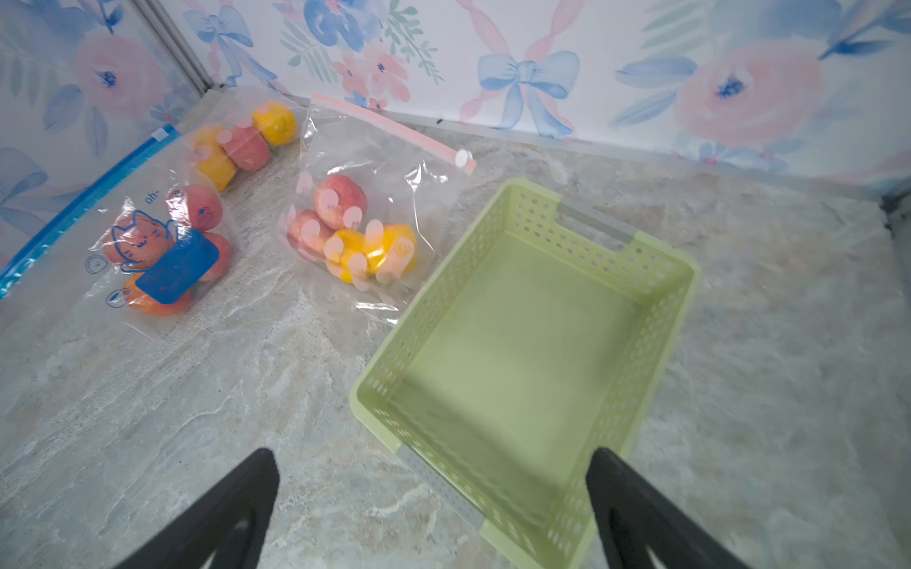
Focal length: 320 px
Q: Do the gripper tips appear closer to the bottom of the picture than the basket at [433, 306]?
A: Yes.
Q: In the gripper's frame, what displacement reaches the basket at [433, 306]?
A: 0.005 metres left / 0.091 metres down / 0.245 metres forward.
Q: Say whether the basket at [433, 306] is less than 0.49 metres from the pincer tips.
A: Yes.
